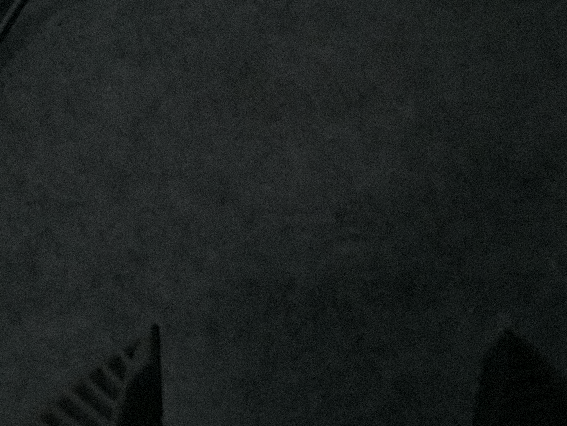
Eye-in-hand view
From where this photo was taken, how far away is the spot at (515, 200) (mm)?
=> 144 mm.
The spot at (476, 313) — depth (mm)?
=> Depth: 141 mm.
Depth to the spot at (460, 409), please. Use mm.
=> 139 mm from the camera.
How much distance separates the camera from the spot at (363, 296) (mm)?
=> 145 mm, roughly.
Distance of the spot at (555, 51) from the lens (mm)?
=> Estimated at 147 mm.
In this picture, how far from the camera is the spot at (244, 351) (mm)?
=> 147 mm or so.
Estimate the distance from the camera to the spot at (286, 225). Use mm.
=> Roughly 150 mm from the viewpoint.
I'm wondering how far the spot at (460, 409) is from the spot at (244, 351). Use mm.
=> Around 44 mm, point to point.
